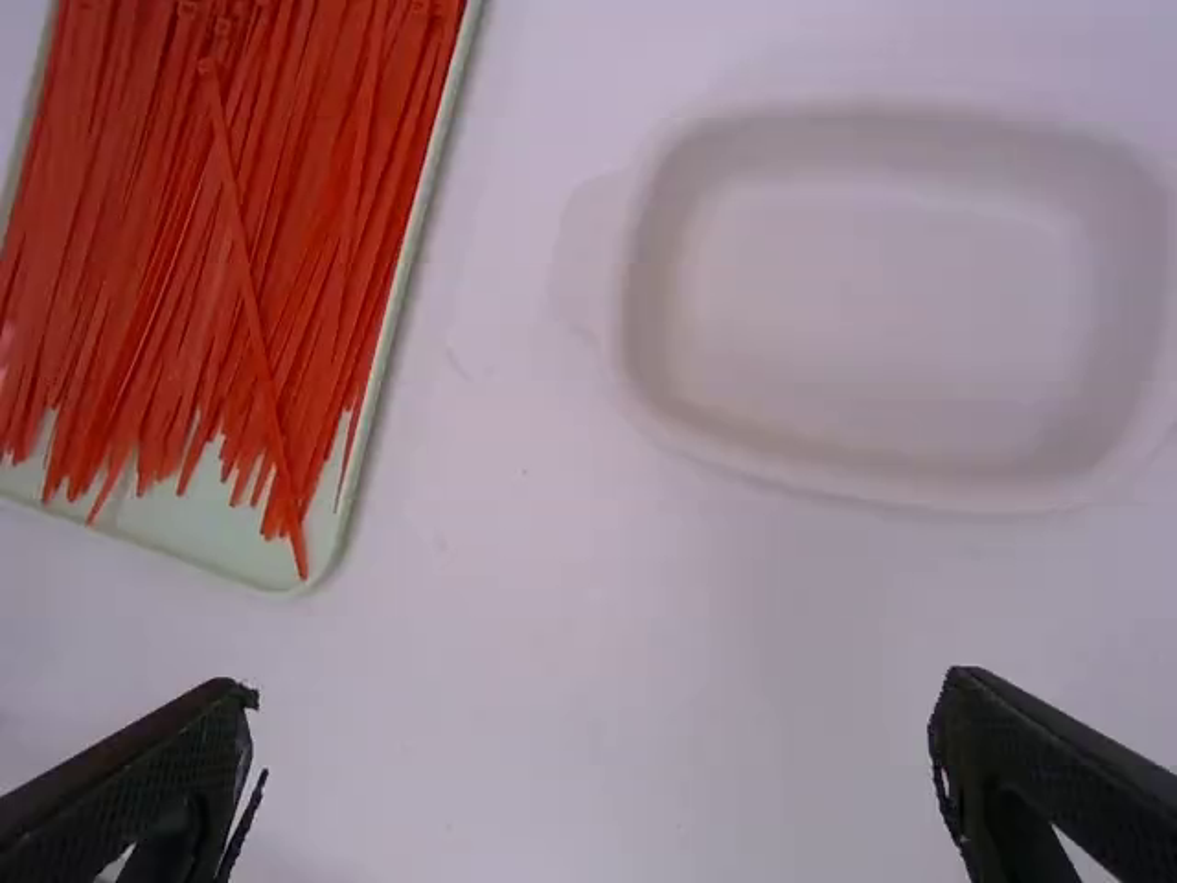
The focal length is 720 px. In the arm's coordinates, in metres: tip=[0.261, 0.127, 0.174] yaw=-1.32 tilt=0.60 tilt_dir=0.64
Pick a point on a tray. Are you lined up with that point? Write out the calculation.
Tray: at (276, 549)
Spot straight below the gripper: (730, 582)
Error right in the picture ≈ -0.216 m
Error up in the picture ≈ 0.014 m
Picture right, in the arm's axes = (cos(yaw), sin(yaw)) = (cos(-1.32), sin(-1.32)) = (0.248, -0.969)
Picture up, in the arm's axes = (-sin(yaw), cos(yaw)) = (0.969, 0.248)
Move = error right × picture right + error up × picture up = -0.216 × (0.248, -0.969) + 0.014 × (0.969, 0.248) = (-0.040, 0.213) m
Goal = tip + move = (0.261, 0.127) + (-0.040, 0.213) = (0.221, 0.340) m
Distance to move = √((-0.040)² + 0.213²) = 0.217 m
Lined up (within 0.02 m)? 0.217 ≥ 0.02, so no
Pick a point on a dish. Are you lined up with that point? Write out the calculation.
Dish: at (902, 306)
Spot straight below the gripper: (730, 582)
Error right in the picture ≈ 0.071 m
Error up in the picture ≈ 0.108 m
Picture right, in the arm's axes = (cos(yaw), sin(yaw)) = (cos(-1.32), sin(-1.32)) = (0.248, -0.969)
Picture up, in the arm's axes = (-sin(yaw), cos(yaw)) = (0.969, 0.248)
Move = error right × picture right + error up × picture up = 0.071 × (0.248, -0.969) + 0.108 × (0.969, 0.248) = (0.122, -0.042) m
Goal = tip + move = (0.261, 0.127) + (0.122, -0.042) = (0.383, 0.085) m
Distance to move = √(0.122² + (-0.042)²) = 0.129 m
Lined up (within 0.02 m)? 0.129 ≥ 0.02, so no
